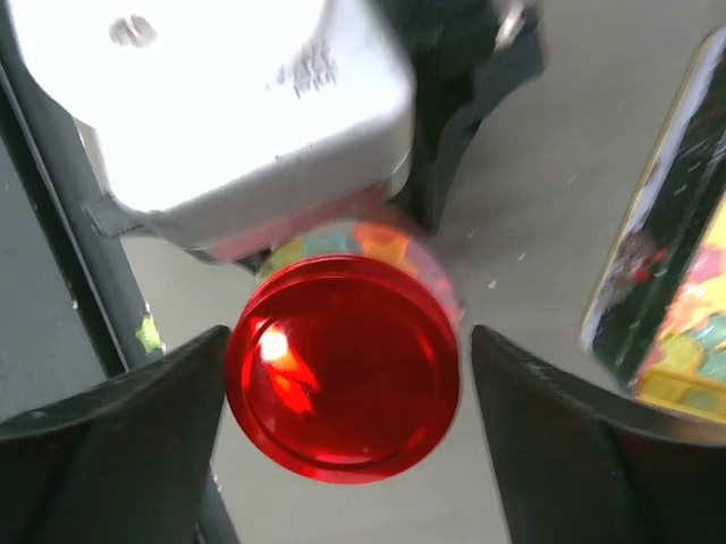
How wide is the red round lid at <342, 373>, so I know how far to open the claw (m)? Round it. 0.06
